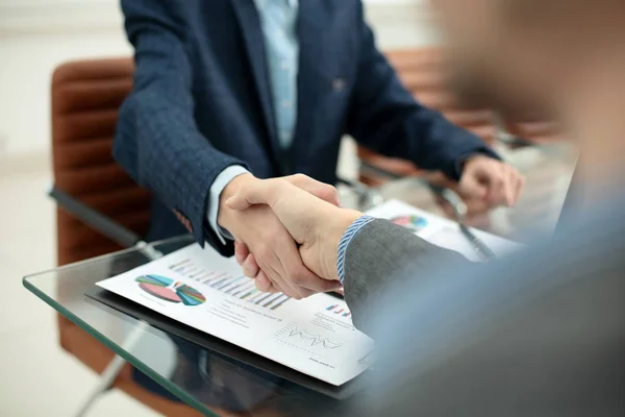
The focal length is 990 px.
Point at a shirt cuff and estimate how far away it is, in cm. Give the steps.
Location: (217, 195)
Edges: (217, 236), (228, 167)
Span in pixels = sqrt((228 - 217)**2 + (236 - 167)**2) = 70 px
True span ~ 8.8 cm
Depth = focal length * true span / span in pixels = 990 * 8.8 / 70 = 124.5 cm
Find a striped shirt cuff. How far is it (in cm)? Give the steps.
Location: (348, 241)
Edges: (339, 279), (361, 216)
Span in pixels = sqrt((361 - 339)**2 + (279 - 216)**2) = 67 px
True span ~ 6.9 cm
Depth = focal length * true span / span in pixels = 990 * 6.9 / 67 = 102.0 cm
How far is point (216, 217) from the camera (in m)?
1.242
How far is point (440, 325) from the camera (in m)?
0.836
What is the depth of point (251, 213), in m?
1.179
